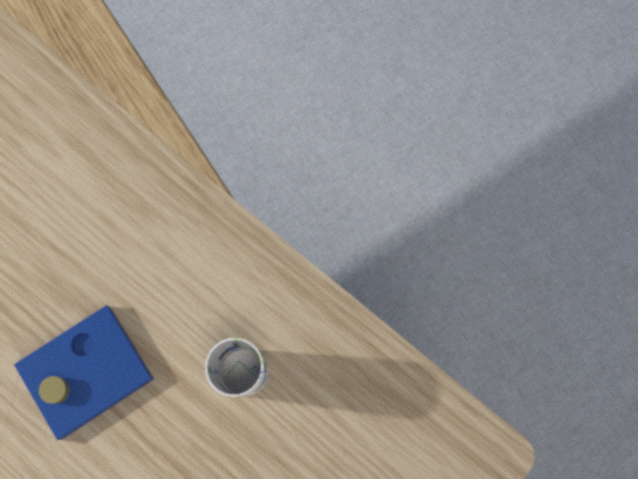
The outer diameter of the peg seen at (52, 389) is 21 millimeters.
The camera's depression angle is 78°.
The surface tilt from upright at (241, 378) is 90°.
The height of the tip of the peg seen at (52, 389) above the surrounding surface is 11 millimeters.
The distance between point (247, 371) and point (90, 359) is 125 millimeters.
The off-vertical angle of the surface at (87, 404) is 90°.
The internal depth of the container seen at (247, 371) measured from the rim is 63 millimeters.
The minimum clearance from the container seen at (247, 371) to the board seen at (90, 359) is 53 millimeters.
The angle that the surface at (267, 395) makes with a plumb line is 90°.
